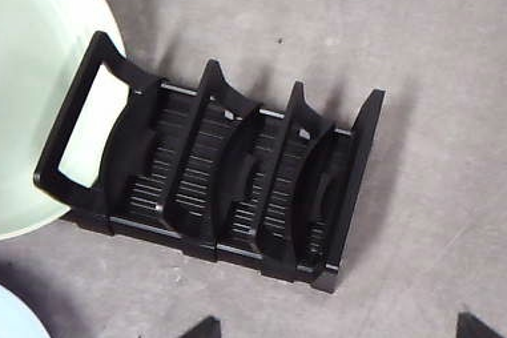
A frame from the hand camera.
Question: Between saying the pale green plate at 3,9 is on the photo's right and saying it is on the photo's left, which is accurate, the second or the first?
Answer: the second

Question: Would nudging the camera rightward bring the pale green plate at 3,9 closer to the middle of the view?
Answer: no

